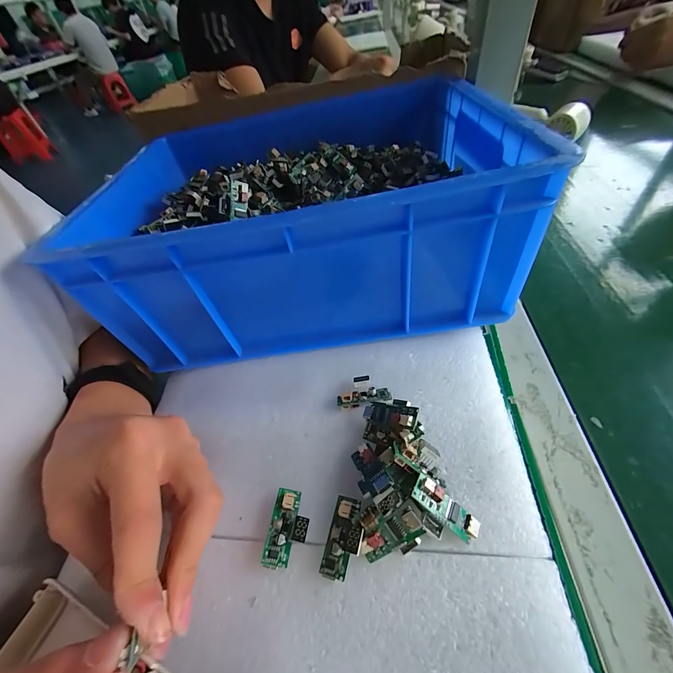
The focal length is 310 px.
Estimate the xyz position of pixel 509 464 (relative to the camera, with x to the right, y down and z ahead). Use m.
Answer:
(0.103, 0.076, 0.182)

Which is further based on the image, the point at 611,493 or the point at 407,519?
the point at 611,493

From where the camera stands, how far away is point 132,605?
0.403 feet

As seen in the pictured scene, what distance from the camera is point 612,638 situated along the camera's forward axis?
0.155m

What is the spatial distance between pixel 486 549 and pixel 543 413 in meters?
0.121

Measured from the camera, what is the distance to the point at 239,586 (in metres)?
0.163

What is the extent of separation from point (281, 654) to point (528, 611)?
0.116 meters

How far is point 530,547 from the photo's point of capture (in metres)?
0.155

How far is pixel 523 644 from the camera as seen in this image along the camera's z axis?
134 mm

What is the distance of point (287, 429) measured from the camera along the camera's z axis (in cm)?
21.8

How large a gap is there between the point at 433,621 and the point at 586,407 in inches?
7.53

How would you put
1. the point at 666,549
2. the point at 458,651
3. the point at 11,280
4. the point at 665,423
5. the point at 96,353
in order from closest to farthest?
the point at 458,651
the point at 666,549
the point at 11,280
the point at 665,423
the point at 96,353

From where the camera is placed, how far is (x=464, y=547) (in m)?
0.160

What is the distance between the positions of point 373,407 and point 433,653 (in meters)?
0.118

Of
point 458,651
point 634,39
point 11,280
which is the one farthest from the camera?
point 634,39

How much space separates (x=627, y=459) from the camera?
0.688 feet

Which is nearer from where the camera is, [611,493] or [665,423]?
[611,493]

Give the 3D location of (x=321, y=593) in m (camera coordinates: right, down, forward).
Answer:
(-0.008, 0.132, 0.157)

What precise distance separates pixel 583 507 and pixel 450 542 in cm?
9.8

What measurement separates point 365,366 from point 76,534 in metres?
0.190

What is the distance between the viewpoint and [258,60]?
76.1 cm

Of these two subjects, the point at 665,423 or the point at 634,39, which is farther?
the point at 634,39

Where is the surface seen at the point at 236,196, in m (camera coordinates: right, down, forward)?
(-0.081, -0.114, 0.249)
